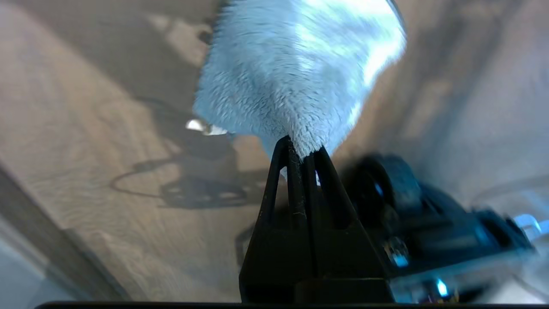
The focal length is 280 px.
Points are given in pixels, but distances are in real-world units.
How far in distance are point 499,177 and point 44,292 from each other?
100.5cm

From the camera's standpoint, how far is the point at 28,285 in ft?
1.443

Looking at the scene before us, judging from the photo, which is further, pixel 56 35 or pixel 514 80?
pixel 514 80

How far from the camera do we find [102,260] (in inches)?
23.69

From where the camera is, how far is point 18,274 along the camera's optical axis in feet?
1.381

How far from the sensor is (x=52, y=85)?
1.090 ft

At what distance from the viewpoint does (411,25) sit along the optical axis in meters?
0.383

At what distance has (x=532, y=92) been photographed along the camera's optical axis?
0.508 meters

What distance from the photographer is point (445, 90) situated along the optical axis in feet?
1.565

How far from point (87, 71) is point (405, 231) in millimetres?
462

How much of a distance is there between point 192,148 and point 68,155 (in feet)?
0.573

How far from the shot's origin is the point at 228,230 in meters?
0.626

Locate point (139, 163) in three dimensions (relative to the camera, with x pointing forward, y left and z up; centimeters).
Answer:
(44.3, 21.5, -0.7)

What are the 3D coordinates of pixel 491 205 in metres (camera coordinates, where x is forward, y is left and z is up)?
(0.805, -0.633, -0.135)

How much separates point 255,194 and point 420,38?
0.384 metres

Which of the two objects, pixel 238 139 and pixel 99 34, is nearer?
pixel 99 34

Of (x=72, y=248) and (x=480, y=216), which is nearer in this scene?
(x=480, y=216)
